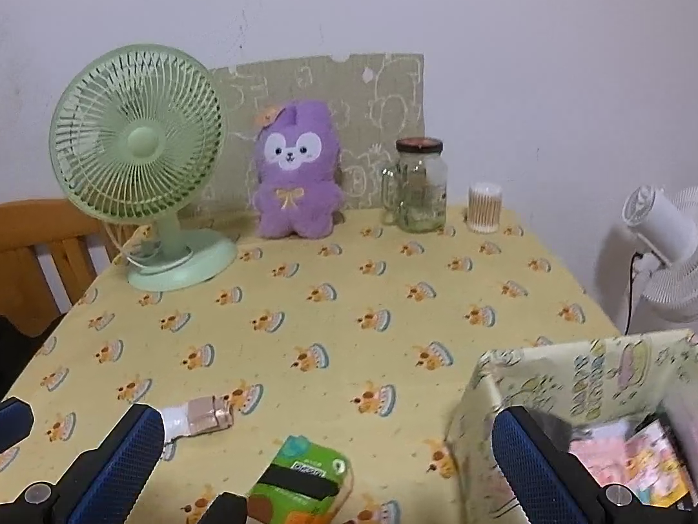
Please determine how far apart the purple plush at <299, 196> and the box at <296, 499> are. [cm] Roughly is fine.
45 cm

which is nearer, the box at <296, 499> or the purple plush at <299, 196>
the box

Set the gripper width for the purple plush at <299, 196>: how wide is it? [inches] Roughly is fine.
5 in

